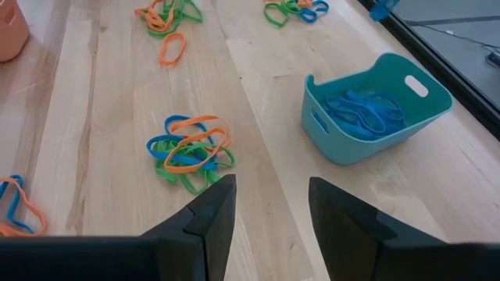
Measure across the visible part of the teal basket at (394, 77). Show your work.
True size: about 16.1 cm
Edges: (305, 130), (429, 75)
Apparent size = sqrt((429 - 305)^2 + (130 - 75)^2) = 136 px
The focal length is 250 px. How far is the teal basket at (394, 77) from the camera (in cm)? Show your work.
Depth = focal length * true size / apparent size = 250 * 16.1 / 136 = 29.6 cm
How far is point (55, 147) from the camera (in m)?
0.265
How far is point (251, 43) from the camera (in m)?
0.401
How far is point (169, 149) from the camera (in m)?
0.260
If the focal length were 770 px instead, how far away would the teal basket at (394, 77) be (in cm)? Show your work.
Depth = focal length * true size / apparent size = 770 * 16.1 / 136 = 91.2 cm
